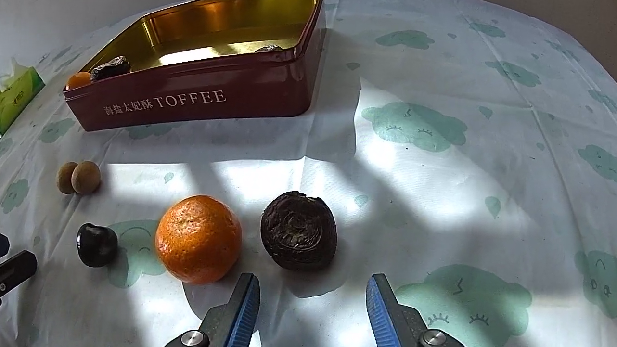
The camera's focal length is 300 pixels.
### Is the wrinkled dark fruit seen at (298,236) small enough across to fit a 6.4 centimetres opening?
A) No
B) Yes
B)

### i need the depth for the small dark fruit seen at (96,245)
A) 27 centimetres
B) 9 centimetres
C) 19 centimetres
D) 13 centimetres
D)

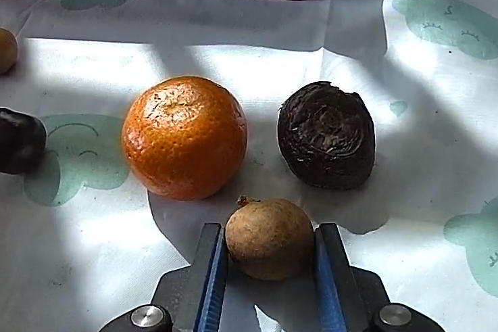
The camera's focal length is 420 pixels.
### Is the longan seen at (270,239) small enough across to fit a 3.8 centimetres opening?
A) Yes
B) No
A)

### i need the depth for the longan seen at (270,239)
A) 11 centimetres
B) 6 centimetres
A)

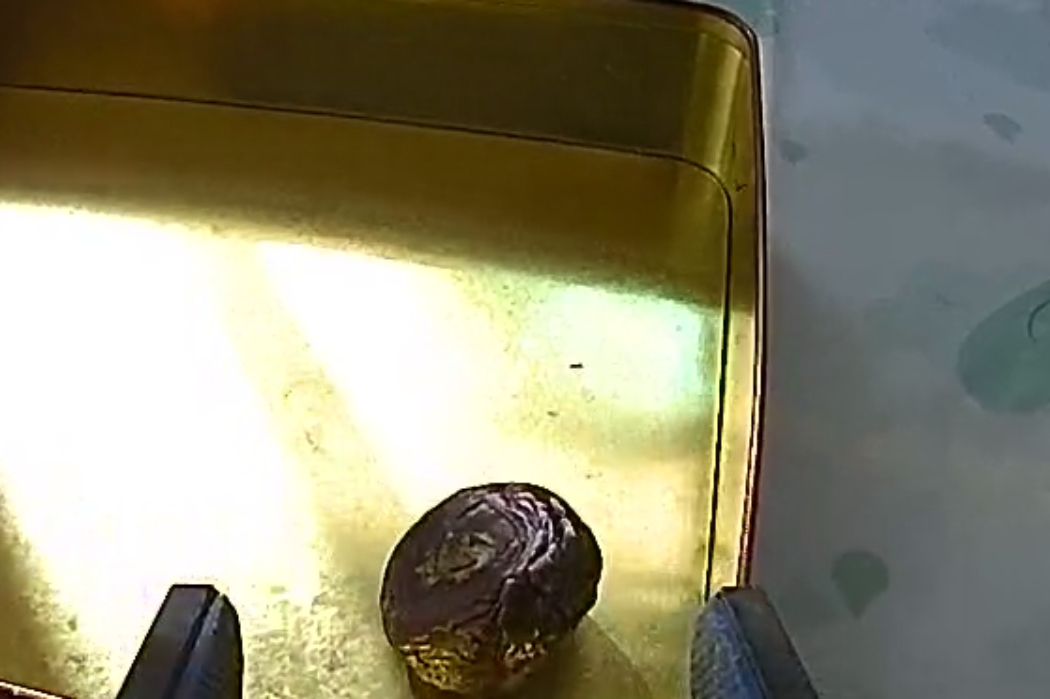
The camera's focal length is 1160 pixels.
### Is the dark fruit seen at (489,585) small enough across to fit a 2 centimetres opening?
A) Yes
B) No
B)

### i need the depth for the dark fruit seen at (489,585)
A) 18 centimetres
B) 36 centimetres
A)

